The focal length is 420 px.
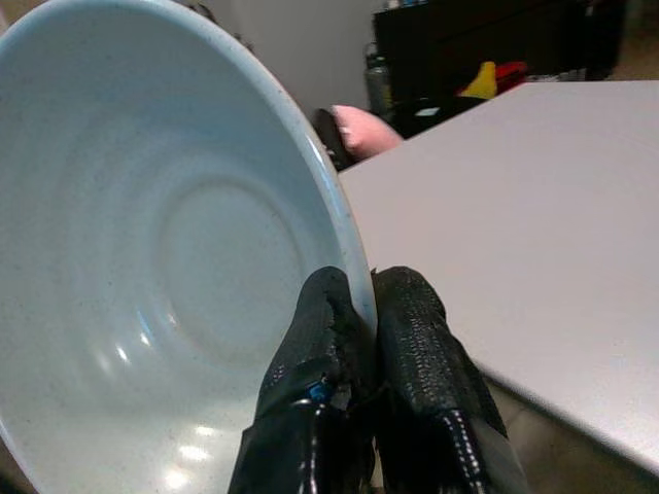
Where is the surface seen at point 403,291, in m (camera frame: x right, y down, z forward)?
(0.013, 0.009, 0.074)

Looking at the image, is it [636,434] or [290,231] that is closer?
[290,231]

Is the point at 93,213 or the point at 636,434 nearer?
the point at 93,213

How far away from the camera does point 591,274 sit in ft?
1.158

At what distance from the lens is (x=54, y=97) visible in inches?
4.84

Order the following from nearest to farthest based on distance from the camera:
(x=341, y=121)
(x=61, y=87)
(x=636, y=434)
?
(x=61, y=87) → (x=636, y=434) → (x=341, y=121)

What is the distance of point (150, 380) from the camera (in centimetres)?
15.9

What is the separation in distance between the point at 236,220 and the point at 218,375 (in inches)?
2.37

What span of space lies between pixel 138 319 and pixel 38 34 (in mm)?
98

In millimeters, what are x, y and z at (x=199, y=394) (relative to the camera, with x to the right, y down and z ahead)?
(-49, 57, 154)

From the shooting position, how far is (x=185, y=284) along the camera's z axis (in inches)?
5.87

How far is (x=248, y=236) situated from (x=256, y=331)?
33mm

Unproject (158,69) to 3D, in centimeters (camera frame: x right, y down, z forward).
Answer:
(-4.4, -4.4, 10.6)

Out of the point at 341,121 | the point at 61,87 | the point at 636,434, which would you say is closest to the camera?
the point at 61,87

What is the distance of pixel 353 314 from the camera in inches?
2.88

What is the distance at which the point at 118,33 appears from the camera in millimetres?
97

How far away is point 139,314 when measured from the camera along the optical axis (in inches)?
6.21

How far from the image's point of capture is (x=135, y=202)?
14.4cm

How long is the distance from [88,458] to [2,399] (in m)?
0.035

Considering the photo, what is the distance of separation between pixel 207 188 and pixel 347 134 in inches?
33.76

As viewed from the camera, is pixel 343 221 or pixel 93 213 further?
pixel 93 213

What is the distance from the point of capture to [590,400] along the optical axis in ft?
0.838

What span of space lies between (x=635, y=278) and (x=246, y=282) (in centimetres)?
34.1
